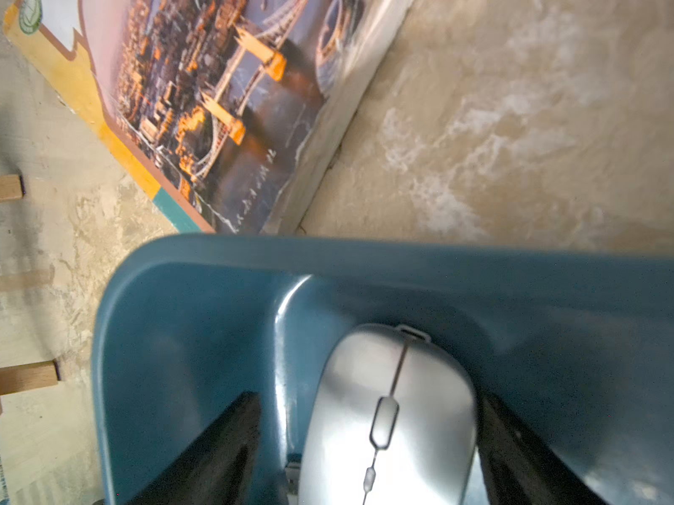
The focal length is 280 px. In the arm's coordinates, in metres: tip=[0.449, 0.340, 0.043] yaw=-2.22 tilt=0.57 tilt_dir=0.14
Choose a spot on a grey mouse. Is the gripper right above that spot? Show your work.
Grey mouse: pixel (390, 440)
Where the gripper would land: (369, 411)
Gap right in the image ≈ 0.008 m
Gap up in the image ≈ -0.007 m
Image right, in the arm's axes = (cos(yaw), sin(yaw)) = (cos(-2.22), sin(-2.22)) = (-0.605, -0.797)
Image up, in the arm's axes = (-sin(yaw), cos(yaw)) = (0.797, -0.605)
Move = gap right · image right + gap up · image up = 0.008 · (-0.605, -0.797) + (-0.007) · (0.797, -0.605) = (-0.010, -0.002) m
Target = tip + move = (0.449, 0.340) + (-0.010, -0.002) = (0.439, 0.338) m
Distance to move = √((-0.010)² + (-0.002)²) = 0.010 m
Lined up (within 0.02 m)? 0.010 < 0.02, so yes
